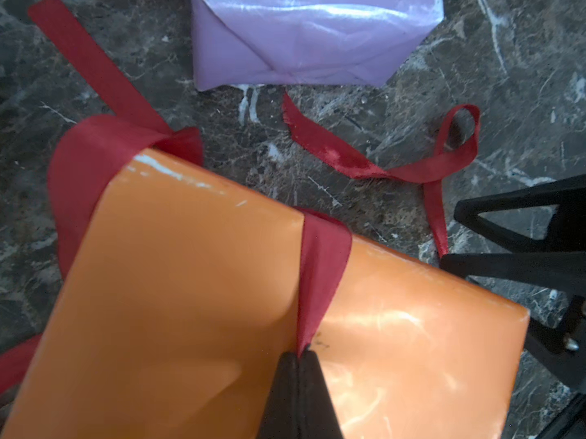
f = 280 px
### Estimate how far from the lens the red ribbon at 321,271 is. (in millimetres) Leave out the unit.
89

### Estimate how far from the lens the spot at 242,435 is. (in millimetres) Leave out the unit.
88

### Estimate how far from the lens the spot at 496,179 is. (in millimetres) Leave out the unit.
251

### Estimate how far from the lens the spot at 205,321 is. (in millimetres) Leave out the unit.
85

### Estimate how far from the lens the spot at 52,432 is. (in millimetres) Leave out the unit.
78

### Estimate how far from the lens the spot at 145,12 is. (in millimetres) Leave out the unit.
178

